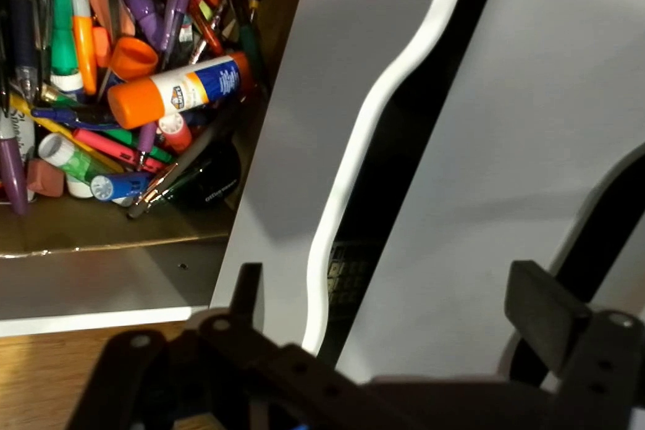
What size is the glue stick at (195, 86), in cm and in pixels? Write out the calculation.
Actual size ≈ 9.9 cm
Edge pixels: (111, 110), (250, 71)
Size in the image = √((250 - 111)² + (110 - 71)²) = 144 px
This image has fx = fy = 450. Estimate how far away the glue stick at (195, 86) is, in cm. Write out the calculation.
Depth = focal length × actual size / size in the image = 450 × 9.9 / 144 = 30.9 cm
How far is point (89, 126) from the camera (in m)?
0.297
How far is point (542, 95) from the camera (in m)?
0.198
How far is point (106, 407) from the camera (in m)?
0.087
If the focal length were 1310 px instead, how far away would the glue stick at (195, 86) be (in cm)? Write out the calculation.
Depth = focal length × actual size / size in the image = 1310 × 9.9 / 144 = 90.1 cm
